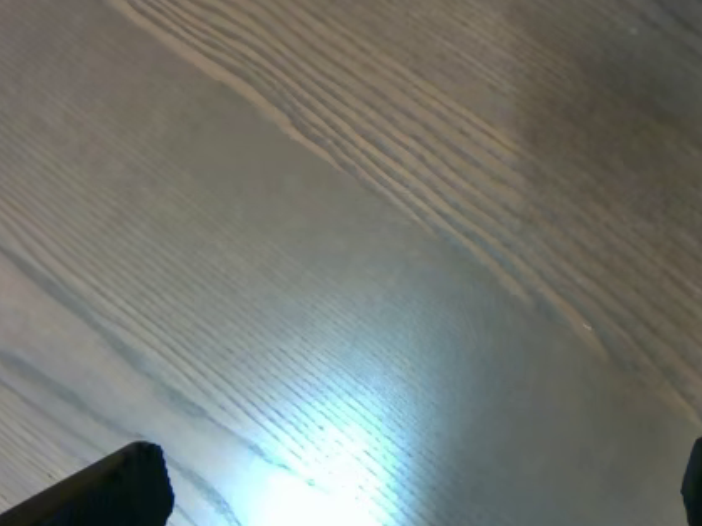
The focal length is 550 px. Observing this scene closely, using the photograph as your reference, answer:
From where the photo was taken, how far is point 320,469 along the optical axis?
14.70 inches

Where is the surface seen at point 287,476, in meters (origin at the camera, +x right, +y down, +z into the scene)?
(-0.043, 0.147, 0.378)

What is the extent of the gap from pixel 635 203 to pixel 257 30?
0.923 feet

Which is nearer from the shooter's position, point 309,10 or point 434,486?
point 434,486

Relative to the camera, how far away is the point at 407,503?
36.0 cm

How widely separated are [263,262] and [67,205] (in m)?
0.152

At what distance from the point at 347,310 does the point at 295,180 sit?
3.79 inches

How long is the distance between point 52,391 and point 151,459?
36.9cm

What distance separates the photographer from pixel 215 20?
39.5cm

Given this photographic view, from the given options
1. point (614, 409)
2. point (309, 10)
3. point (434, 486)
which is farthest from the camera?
point (309, 10)

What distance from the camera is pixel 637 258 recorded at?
332mm

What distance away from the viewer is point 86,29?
16.36 inches

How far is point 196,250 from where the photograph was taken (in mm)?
394

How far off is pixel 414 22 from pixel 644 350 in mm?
265

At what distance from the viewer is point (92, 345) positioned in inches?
16.12

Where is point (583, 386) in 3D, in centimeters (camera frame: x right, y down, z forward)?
(15.2, 8.0, 33.8)

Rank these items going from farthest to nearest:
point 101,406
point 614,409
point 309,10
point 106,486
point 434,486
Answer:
point 101,406
point 309,10
point 434,486
point 614,409
point 106,486

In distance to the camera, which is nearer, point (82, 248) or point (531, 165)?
point (531, 165)

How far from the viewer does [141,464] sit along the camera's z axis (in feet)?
0.311

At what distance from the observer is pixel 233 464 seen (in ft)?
1.267

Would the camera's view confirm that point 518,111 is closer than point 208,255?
Yes

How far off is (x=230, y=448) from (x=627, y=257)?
298 millimetres

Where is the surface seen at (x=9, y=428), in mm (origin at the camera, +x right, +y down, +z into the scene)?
(-248, 121, 422)
